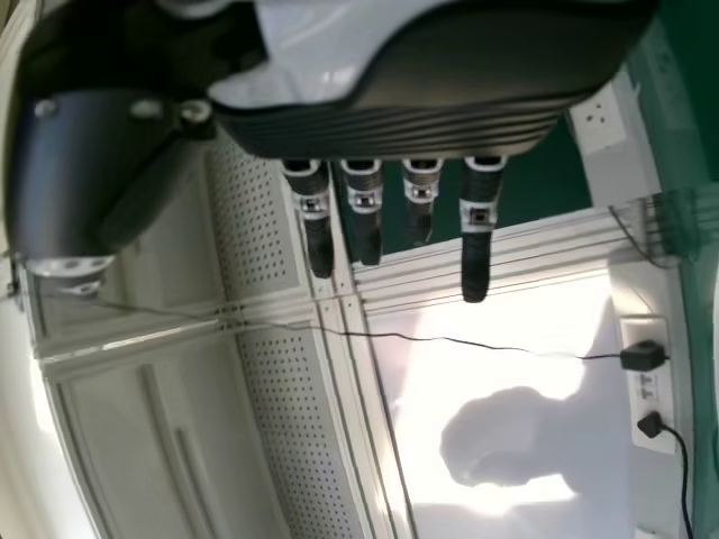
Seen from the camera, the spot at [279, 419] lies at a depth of 1.015 m.
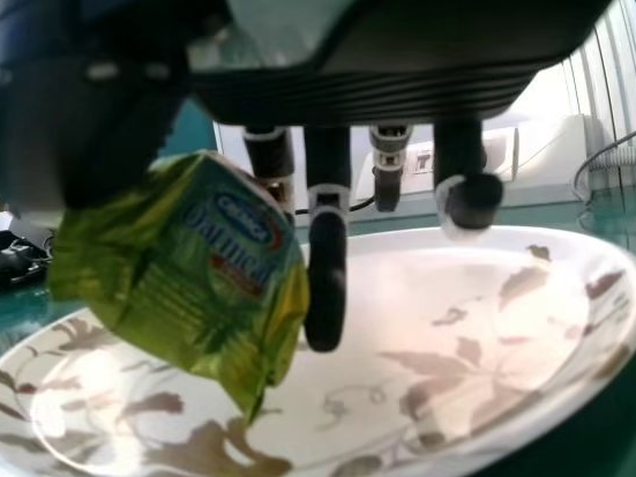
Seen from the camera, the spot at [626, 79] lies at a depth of 0.446 m.
